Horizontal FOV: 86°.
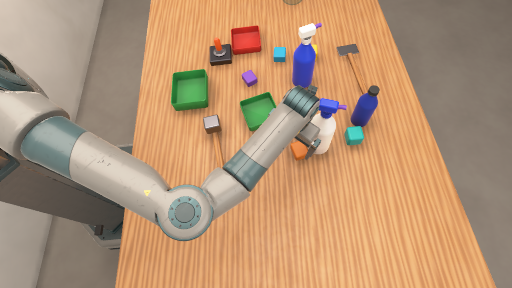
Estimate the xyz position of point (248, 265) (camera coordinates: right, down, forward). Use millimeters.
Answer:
(-22, 352, 795)

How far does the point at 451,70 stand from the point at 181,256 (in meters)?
2.064

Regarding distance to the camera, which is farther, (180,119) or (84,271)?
(84,271)

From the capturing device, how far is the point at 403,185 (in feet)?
2.811

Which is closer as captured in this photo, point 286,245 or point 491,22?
point 286,245

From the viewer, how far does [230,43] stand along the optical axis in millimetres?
1176

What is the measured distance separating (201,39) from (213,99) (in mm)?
328

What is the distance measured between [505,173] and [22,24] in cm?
290.6

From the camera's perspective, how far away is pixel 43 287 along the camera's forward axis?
1494 millimetres

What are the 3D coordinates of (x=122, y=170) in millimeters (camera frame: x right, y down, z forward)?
(-243, 48, 499)

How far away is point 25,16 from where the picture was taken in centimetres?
162.9

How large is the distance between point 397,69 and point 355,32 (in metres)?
0.240

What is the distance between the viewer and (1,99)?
47.8cm

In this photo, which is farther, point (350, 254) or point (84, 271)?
point (84, 271)

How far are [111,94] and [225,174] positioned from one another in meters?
1.860

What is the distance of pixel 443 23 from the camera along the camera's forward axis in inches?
81.25

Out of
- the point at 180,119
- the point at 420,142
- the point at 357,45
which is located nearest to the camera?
the point at 420,142

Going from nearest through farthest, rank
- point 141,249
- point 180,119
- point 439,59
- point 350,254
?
point 350,254 < point 141,249 < point 180,119 < point 439,59

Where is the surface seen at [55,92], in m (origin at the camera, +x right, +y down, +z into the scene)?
(-1.315, -0.338, 1.800)

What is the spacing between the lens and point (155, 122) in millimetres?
1034

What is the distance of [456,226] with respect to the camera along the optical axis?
794mm

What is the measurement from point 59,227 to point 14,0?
4.374ft

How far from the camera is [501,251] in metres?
1.388
